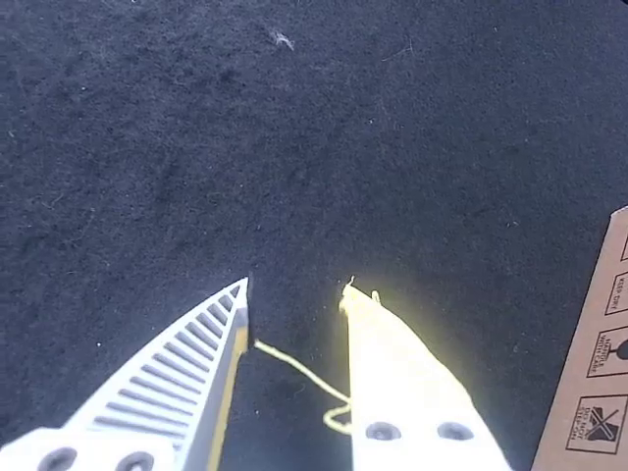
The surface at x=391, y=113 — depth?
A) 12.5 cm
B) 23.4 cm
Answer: B)
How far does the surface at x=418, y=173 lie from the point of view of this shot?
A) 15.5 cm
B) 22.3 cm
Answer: B)
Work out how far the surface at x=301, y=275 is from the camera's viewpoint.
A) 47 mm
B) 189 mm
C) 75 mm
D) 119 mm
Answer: B)
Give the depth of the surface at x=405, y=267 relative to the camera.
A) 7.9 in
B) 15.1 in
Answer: A)
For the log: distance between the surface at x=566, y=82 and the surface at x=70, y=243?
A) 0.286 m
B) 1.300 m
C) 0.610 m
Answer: A)
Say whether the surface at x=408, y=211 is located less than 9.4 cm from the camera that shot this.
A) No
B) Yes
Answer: A)
